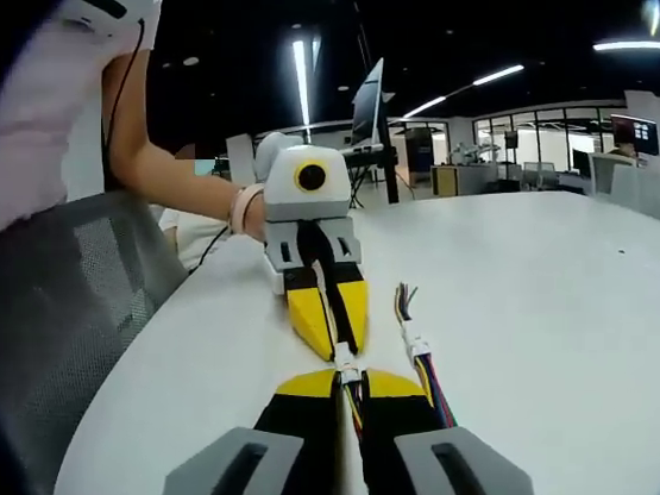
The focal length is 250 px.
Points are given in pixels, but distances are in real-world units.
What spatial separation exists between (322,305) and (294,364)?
42 millimetres

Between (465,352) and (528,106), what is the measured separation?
701.3 centimetres

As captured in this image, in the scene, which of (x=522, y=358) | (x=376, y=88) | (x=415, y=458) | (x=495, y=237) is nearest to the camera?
(x=415, y=458)

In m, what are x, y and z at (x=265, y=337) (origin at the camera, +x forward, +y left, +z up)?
(0.173, 0.048, -0.066)

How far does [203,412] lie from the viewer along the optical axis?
10.6 centimetres

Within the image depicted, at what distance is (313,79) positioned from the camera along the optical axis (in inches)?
152.10

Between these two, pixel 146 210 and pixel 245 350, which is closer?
pixel 245 350

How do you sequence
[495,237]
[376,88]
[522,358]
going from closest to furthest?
[522,358]
[495,237]
[376,88]

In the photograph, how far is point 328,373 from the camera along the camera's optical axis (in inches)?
4.26

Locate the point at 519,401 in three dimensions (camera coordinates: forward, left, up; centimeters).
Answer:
(7.8, -9.1, -7.4)

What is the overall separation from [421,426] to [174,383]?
0.156 m

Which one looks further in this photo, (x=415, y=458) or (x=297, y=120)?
(x=297, y=120)

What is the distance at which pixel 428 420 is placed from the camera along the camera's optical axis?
0.060 m

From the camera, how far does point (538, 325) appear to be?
122 millimetres

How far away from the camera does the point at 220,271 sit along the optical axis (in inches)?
12.91

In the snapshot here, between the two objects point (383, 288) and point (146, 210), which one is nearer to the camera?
point (383, 288)

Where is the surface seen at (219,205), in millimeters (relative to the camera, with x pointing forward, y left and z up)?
(285, 136, 53)

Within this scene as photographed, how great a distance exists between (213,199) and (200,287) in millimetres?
111

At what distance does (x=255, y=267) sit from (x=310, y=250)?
5.28 inches

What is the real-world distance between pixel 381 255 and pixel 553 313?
0.203 metres

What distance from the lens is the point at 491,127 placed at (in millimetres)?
4830

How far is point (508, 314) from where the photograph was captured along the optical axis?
14.3cm

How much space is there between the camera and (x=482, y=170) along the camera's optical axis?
172.50 inches
